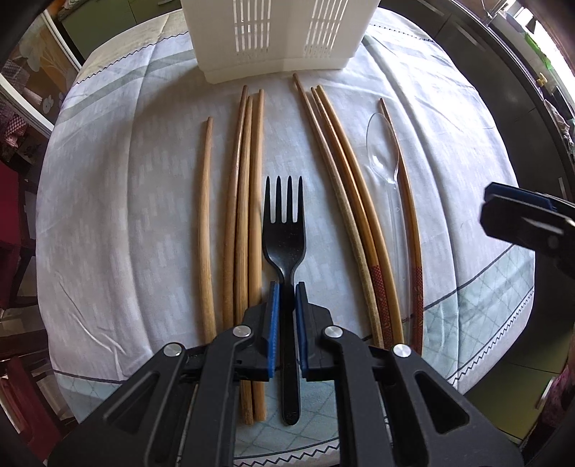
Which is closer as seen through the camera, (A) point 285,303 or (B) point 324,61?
(A) point 285,303

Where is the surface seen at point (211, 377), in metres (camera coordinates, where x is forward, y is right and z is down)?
(0.053, -0.022, 0.042)

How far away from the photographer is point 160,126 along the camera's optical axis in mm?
136

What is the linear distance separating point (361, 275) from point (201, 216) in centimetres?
10.5

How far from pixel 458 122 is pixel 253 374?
0.29m

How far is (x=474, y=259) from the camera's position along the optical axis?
5.72 inches

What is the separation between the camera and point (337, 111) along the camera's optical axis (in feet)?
0.49

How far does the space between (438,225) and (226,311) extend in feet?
0.55

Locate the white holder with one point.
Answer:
[276, 36]

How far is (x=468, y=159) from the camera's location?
0.529 feet

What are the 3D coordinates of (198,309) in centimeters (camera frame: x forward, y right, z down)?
(12.2, -5.3, 4.5)

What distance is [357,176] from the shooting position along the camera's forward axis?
0.14 m

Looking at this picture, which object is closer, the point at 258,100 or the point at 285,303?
the point at 285,303

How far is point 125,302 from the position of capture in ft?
0.38

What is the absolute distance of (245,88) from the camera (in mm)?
142

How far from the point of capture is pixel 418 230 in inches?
5.50

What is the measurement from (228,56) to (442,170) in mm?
198
